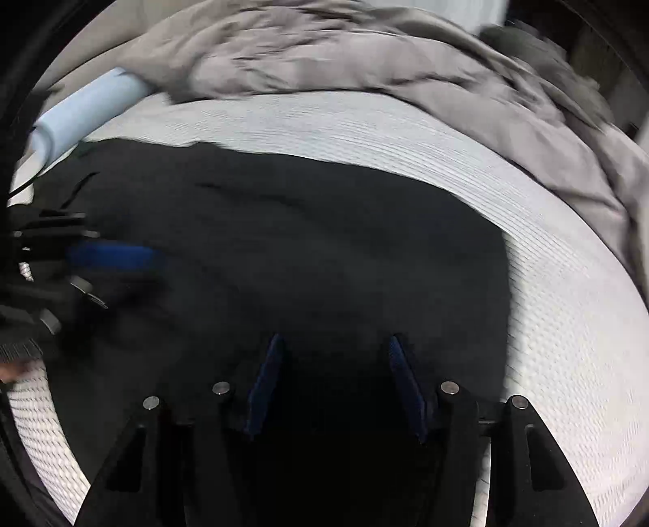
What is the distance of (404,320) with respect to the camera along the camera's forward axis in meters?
0.17

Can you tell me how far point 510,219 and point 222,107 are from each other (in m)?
0.46

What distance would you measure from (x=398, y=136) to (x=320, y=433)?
33.3cm

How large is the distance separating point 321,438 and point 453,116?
0.44 m

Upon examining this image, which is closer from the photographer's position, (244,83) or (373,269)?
(373,269)

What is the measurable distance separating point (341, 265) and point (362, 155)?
150 mm

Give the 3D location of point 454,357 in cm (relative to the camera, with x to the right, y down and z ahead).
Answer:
(8.3, 5.7, 15.4)

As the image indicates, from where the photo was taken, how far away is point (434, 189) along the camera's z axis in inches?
8.98

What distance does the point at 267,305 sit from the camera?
0.560ft

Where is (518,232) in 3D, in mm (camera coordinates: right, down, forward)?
(200, -48, 216)

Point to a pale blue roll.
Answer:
[89,109]

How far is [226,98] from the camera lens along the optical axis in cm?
33.5

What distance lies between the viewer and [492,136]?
28.1cm

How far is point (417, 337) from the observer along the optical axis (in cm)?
16.1

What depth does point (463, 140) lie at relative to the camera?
12.05 inches

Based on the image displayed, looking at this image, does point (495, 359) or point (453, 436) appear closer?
point (453, 436)

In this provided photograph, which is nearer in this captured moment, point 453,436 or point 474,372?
point 453,436

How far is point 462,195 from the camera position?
235 millimetres
